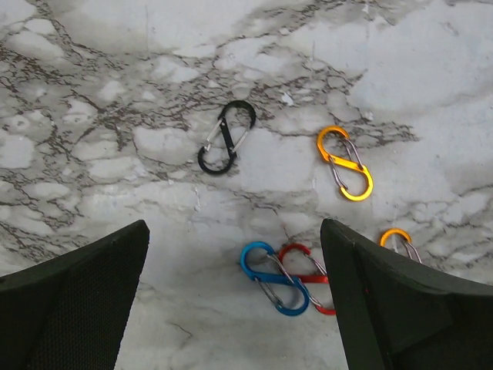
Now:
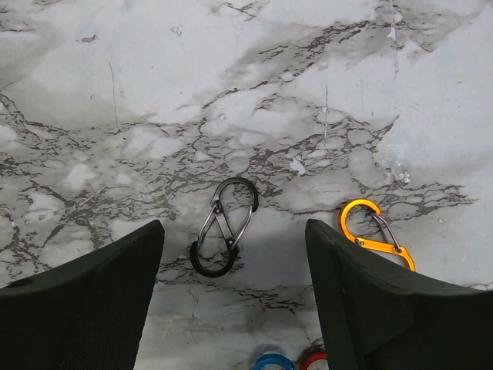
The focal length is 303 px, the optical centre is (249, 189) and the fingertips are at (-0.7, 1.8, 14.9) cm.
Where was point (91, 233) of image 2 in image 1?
[117, 135]
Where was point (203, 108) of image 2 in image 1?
[217, 48]
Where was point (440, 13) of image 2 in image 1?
out of view
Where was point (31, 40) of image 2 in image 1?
out of view
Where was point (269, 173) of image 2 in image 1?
[264, 102]
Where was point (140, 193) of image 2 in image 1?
[161, 107]
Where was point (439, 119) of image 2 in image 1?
[397, 76]
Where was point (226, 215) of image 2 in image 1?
[228, 131]
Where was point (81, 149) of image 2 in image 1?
[115, 69]
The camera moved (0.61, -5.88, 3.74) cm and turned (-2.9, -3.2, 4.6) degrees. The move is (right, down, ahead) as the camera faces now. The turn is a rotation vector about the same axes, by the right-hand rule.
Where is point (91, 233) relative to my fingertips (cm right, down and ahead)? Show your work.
In image 1: (117, 135)
Lens distortion: small
Corrected for the turn = (117, 135) rotated by (2.9, 3.2, -4.6) degrees = (131, 130)
Disparity in y = 130 − 233 = -103 px
Pixels from centre = 130 − 189 = -59 px
Depth = (focal length × move down − pixels from centre × move ahead) ÷ disparity = (303 × (-5.88) − (-59) × 3.74) ÷ (-103) = (-1781.64 − (-220.66)) ÷ (-103) = -1560.98 ÷ (-103) = 15.2 cm
Right of the camera = (x − centre x) × depth ÷ focal length = (91 − 249) × 15.2 ÷ 303 = -7.9 cm
Down from the camera = (y − centre y) × depth ÷ focal length = (233 − 189) × 15.2 ÷ 303 = 2.2 cm
Offset = (right, down, depth) − fingertips = (-7.9, 2.2, 15.2) − (-0.7, 1.8, 14.9) = (-7.2, 0.4, 0.3) cm
Would closing now pinch that exact spot? no
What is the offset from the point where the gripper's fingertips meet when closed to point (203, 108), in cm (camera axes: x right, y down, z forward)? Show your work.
In image 1: (217, 48)
Lens distortion: small
Corrected for the turn = (217, 48) rotated by (2.9, 3.2, -4.6) degrees = (221, 32)
Disparity in y = 32 − 108 = -76 px
Pixels from centre = 32 − 189 = -157 px
Depth = (focal length × move down − pixels from centre × move ahead) ÷ disparity = (303 × (-5.88) − (-157) × 3.74) ÷ (-76) = (-1781.64 − (-587.18)) ÷ (-76) = -1194.46 ÷ (-76) = 15.7 cm
Right of the camera = (x − centre x) × depth ÷ focal length = (203 − 249) × 15.7 ÷ 303 = -2.4 cm
Down from the camera = (y − centre y) × depth ÷ focal length = (108 − 189) × 15.7 ÷ 303 = -4.2 cm
Offset = (right, down, depth) − fingertips = (-2.4, -4.2, 15.7) − (-0.7, 1.8, 14.9) = (-1.7, -6.0, 0.8) cm
Would closing now pinch that exact spot? no
